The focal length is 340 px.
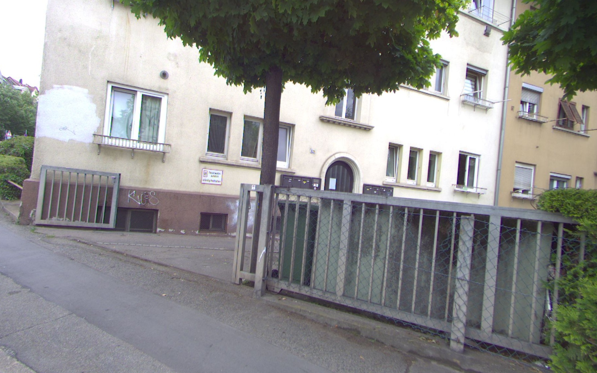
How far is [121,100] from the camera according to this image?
287 inches

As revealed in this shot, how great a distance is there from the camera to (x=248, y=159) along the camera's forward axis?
28.0ft

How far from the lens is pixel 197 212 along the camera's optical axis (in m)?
7.72

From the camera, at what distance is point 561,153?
46.2 ft

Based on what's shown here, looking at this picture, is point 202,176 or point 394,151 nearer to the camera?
point 202,176

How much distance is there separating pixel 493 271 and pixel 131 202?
6705mm

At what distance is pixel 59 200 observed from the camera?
6.44 metres

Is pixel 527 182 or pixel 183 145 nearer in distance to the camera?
pixel 183 145

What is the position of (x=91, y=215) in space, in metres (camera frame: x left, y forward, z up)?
(4.24, 6.75, -0.56)

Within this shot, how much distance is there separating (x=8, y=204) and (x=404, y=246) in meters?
8.49

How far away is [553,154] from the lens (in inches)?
547

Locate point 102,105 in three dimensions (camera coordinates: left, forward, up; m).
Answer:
(4.09, 6.90, 1.63)

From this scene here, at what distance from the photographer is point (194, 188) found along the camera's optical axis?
306 inches

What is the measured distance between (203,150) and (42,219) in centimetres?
342

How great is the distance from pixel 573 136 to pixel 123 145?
16.9 meters

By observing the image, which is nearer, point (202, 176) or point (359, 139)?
point (202, 176)

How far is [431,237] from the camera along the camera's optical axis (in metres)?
3.21

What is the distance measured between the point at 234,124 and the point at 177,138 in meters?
1.39

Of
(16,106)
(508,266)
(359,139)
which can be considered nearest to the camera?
(508,266)

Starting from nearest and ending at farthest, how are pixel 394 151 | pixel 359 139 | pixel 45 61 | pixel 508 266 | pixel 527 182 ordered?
pixel 508 266 → pixel 45 61 → pixel 359 139 → pixel 394 151 → pixel 527 182

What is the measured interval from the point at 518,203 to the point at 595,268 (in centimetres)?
1220

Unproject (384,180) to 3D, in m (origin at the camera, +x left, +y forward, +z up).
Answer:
(-2.60, 10.28, 0.18)

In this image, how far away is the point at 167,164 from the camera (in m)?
7.48
